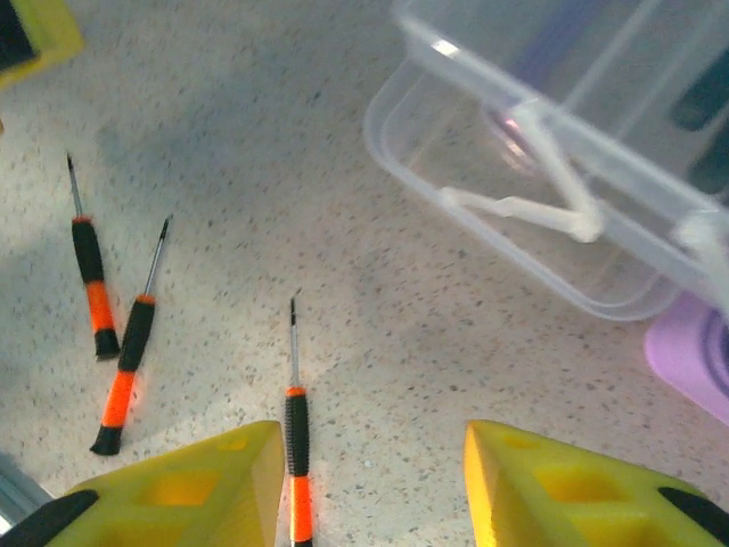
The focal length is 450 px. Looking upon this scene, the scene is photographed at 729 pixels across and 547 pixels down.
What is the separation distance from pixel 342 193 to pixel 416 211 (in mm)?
46

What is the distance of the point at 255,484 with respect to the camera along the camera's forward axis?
7.3 cm

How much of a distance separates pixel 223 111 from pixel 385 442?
230 millimetres

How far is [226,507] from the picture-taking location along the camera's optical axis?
60 mm

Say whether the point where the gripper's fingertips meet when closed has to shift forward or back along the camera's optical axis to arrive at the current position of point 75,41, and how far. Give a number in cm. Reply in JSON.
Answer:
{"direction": "forward", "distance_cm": 4.7}

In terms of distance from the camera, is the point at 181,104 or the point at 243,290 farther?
the point at 181,104

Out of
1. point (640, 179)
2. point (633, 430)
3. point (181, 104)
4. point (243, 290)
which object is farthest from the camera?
point (181, 104)

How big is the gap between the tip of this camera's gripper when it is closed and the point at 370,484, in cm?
16.8

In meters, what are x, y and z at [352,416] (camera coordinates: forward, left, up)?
(0.249, 0.008, -0.077)

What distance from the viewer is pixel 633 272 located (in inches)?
9.34

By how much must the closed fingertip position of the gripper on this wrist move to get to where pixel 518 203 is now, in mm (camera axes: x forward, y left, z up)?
(86, -60, 65)

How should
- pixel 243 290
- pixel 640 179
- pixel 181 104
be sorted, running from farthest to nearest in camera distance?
1. pixel 181 104
2. pixel 243 290
3. pixel 640 179

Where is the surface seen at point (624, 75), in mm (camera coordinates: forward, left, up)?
(253, -148, 116)

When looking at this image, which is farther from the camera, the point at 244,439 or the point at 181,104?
the point at 181,104

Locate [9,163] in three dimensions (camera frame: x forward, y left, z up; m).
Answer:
(0.309, 0.250, 0.080)

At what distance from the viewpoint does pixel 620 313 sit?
23.5 centimetres

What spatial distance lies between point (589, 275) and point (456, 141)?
10.7 cm

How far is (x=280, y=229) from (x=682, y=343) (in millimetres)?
210

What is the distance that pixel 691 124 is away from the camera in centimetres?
16.5

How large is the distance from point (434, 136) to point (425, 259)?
75mm

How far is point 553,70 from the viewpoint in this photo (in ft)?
0.854

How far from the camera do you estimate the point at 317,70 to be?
28.5 cm

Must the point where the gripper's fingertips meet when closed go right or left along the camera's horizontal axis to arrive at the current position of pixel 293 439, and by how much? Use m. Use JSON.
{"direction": "left", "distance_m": 0.041}

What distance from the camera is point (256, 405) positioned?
0.258 meters

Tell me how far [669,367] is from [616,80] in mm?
163

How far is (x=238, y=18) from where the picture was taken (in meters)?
0.300

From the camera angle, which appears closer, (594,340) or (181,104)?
(594,340)
